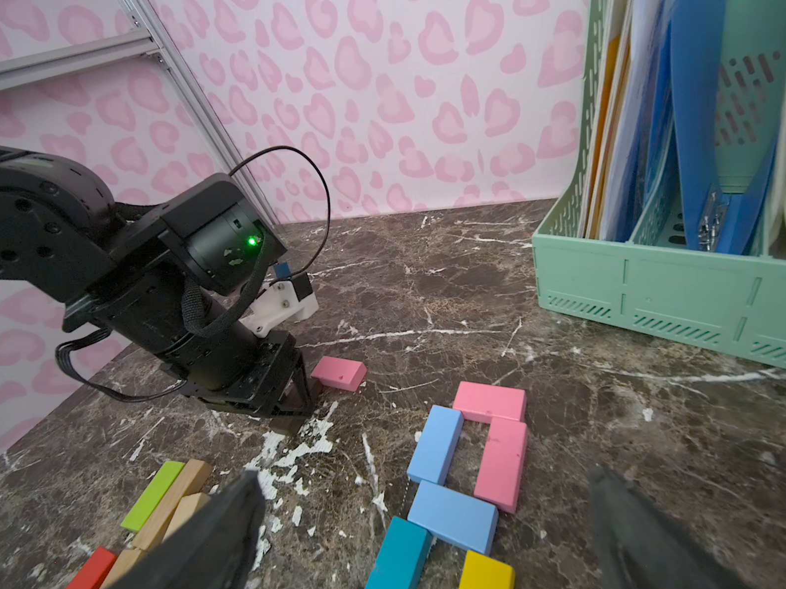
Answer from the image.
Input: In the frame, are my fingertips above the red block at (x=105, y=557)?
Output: yes
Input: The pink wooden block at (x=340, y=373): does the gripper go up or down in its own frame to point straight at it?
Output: down
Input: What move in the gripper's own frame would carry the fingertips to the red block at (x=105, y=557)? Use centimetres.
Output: left by 29.1, then down by 24.3, then forward by 10.8
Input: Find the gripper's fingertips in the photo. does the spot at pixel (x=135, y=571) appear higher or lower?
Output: lower
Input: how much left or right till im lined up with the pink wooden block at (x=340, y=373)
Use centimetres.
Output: left by 9.7
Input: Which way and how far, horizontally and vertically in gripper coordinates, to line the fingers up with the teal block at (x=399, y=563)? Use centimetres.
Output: left by 1.8, then down by 16.6
